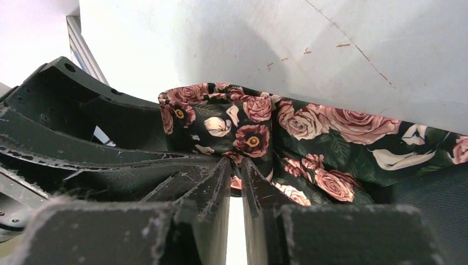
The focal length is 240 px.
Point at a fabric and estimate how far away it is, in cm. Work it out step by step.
Location: (332, 153)
Endpoints: (163, 122), (416, 176)
Apparent size = √((416 − 163)² + (176 − 122)²) = 259 px
Actual size ≈ 14.1 cm
Distance = focal length × actual size / apparent size = 240 × 14.1 / 259 = 13.1 cm
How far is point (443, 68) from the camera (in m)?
0.09
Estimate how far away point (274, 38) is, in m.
0.14
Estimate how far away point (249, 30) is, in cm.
15.0
